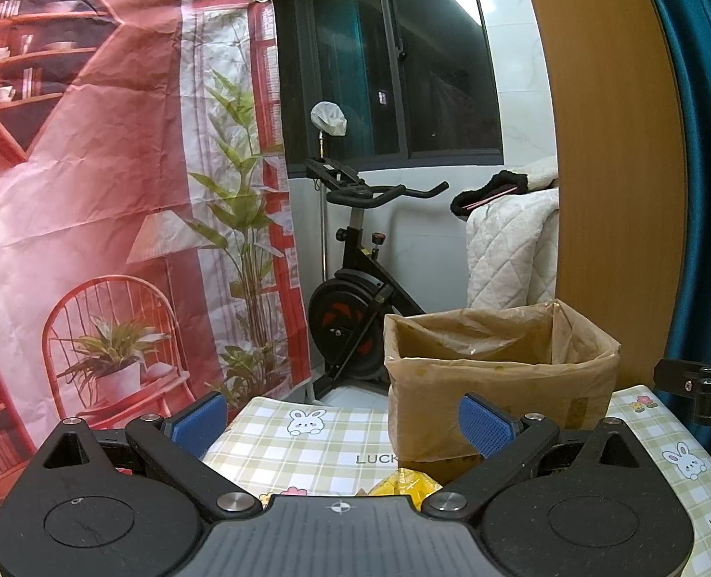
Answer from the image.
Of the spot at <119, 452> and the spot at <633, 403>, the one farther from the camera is the spot at <633, 403>.
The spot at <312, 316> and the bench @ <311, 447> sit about 1131mm from each other.
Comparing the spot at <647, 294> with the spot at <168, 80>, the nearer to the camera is the spot at <647, 294>.
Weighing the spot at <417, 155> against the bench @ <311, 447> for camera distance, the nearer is the bench @ <311, 447>.
